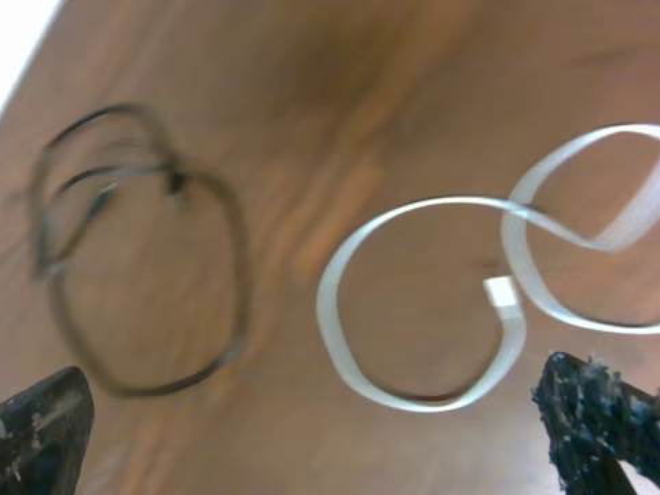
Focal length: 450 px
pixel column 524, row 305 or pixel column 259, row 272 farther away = pixel column 259, row 272
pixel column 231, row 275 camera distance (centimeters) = 32.5
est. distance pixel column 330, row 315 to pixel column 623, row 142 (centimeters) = 19.9
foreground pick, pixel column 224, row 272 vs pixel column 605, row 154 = pixel column 605, row 154
